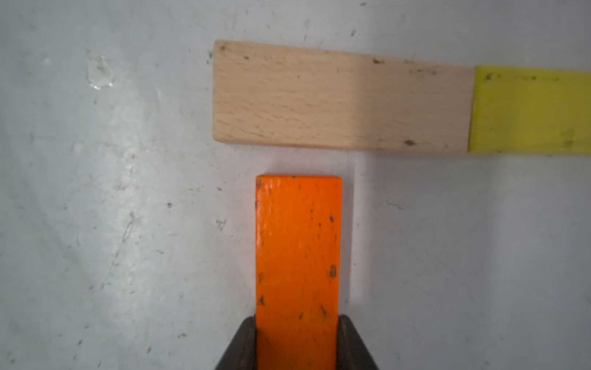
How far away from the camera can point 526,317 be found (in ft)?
0.371

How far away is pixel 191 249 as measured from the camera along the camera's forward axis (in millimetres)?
92

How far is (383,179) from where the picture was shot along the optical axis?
0.098 m

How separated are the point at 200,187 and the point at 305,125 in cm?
4.3

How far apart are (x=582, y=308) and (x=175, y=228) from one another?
18.8 cm

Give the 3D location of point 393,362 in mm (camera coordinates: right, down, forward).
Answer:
(43, 73, 107)

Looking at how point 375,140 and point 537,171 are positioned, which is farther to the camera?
point 537,171

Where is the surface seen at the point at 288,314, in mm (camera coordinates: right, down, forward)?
(-2, 40, 80)

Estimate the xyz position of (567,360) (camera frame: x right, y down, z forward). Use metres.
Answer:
(0.133, 0.079, 0.118)

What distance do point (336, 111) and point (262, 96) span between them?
2.4 cm

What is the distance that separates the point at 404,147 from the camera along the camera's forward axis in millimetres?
84

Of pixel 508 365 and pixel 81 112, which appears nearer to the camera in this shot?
pixel 81 112

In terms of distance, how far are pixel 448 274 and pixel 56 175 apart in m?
0.155

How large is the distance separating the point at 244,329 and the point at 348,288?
4.4cm

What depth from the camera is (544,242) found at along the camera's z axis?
110 mm

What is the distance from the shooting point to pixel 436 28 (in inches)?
3.79

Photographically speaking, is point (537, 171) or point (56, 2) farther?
point (537, 171)

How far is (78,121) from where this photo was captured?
0.083 m

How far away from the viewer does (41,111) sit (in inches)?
3.22

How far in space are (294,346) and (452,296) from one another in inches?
2.94

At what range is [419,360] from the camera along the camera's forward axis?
10.8cm
